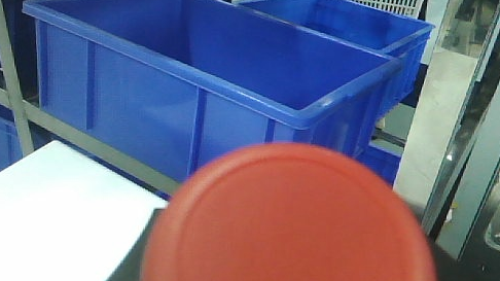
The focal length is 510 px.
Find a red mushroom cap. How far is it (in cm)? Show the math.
Location: (289, 261)
Opposite edges: (144, 258), (432, 258)
Apparent size = 432 - 144 = 288 px
Real size ~ 4.3 cm
Distance = focal length * real size / apparent size = 510 * 4.3 / 288 = 7.6 cm
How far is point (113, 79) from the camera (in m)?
0.67
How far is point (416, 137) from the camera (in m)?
0.47
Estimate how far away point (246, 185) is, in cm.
7.8
